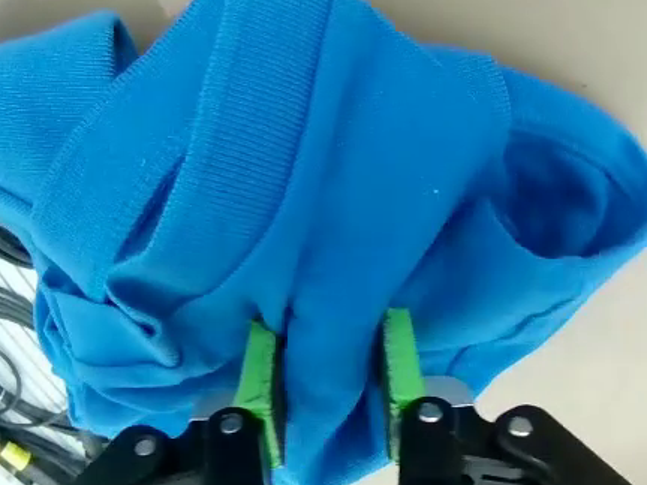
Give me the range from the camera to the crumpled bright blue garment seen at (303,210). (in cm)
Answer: 11.7
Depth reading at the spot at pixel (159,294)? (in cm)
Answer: 12.5
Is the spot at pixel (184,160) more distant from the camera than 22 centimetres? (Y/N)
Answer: N
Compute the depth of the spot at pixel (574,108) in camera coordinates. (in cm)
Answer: 11.9
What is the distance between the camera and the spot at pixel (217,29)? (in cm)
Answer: 10.8
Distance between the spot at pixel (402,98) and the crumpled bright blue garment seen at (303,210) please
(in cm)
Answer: 3.2
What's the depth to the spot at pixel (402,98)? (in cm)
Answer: 11.1
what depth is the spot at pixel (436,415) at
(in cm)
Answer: 10.3
